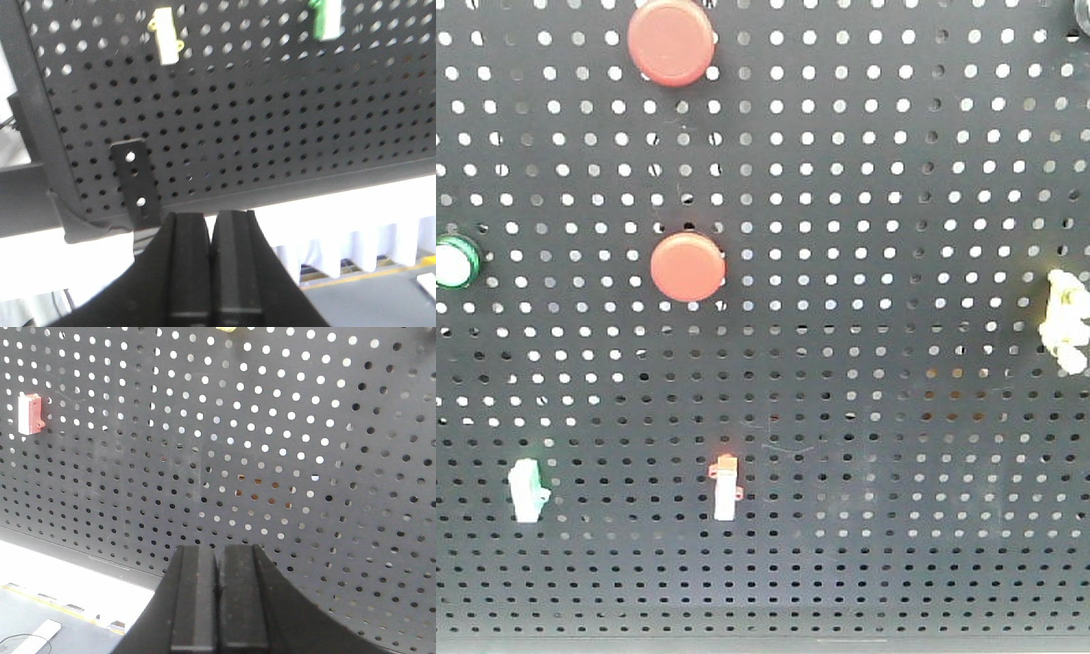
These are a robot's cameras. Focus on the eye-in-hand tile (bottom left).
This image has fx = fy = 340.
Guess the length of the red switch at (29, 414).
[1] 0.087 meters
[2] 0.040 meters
2
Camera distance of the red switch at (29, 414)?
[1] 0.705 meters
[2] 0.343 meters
2
